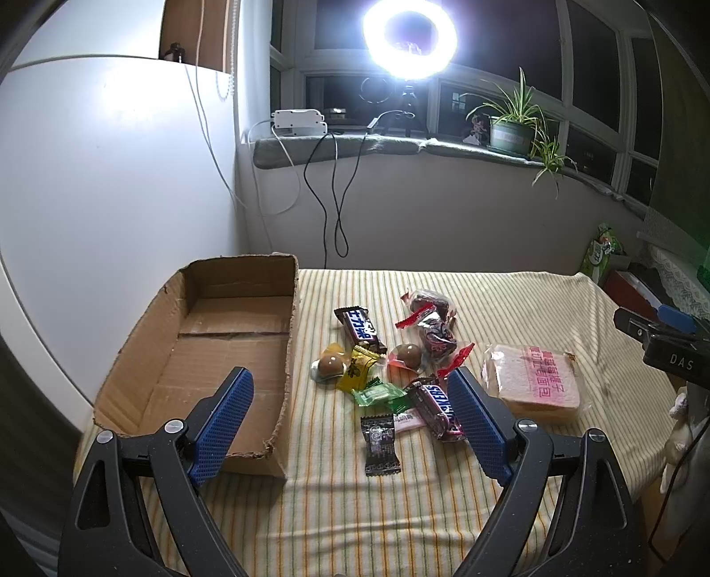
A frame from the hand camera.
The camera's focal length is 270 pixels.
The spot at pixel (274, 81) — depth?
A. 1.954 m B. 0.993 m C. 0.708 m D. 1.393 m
B
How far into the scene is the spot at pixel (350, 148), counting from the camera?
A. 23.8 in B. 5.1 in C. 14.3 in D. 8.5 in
A
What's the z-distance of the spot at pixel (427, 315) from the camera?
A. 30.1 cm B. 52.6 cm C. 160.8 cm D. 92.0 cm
A
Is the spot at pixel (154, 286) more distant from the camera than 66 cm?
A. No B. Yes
A
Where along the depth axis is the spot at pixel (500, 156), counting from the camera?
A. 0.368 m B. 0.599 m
B
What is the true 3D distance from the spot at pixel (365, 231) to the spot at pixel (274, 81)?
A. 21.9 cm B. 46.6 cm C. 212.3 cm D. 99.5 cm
D
